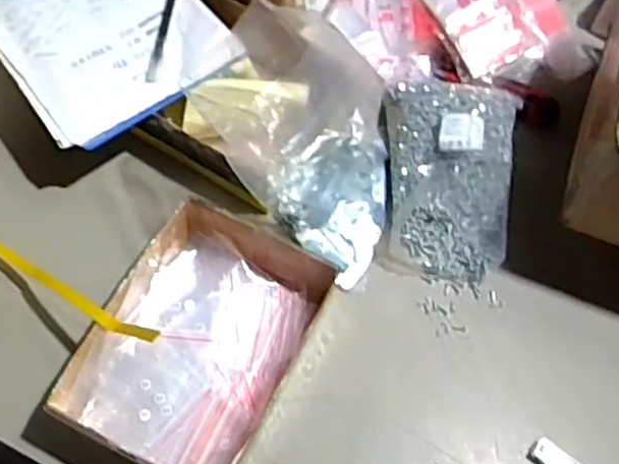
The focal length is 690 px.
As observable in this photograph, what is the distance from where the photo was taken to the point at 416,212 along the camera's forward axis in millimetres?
754

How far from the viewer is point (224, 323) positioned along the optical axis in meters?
0.668

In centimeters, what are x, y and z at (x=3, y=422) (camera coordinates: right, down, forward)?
(-29.6, 18.5, 64.3)

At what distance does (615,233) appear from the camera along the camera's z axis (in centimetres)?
68.6

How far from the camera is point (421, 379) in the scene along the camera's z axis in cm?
68.8

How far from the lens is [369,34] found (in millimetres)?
856

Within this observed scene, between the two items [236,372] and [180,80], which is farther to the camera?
[180,80]

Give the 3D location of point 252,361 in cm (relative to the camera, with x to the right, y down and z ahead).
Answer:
(-5.5, 12.6, 65.3)

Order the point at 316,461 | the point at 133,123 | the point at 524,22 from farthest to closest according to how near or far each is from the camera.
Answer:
the point at 524,22 > the point at 133,123 > the point at 316,461

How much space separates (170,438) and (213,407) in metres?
0.048

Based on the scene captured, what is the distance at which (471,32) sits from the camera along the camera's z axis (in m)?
0.835

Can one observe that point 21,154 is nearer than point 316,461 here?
No

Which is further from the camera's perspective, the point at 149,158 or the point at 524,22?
the point at 524,22

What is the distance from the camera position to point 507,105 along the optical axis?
80.1 centimetres

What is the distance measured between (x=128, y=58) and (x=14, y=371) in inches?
13.63

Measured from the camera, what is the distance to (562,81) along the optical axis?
32.96 inches

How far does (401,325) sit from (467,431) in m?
0.126

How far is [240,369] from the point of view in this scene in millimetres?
649

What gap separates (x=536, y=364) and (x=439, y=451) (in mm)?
133

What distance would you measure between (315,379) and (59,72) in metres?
0.412

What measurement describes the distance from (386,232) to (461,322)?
124 mm

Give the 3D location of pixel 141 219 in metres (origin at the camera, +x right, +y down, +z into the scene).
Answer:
(-0.184, -0.013, 0.752)

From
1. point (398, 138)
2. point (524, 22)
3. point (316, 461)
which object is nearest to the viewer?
point (316, 461)
